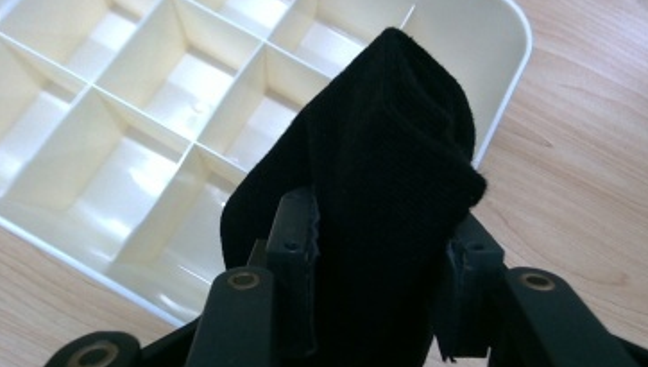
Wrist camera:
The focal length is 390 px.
Distance (the surface at (305, 212), the surface at (400, 298)): 28 mm
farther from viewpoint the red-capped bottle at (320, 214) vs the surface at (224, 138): not visible
the folded black cloth at (383, 212) distance from viewpoint: 77 mm
the surface at (634, 160) z distance from camera: 254 mm
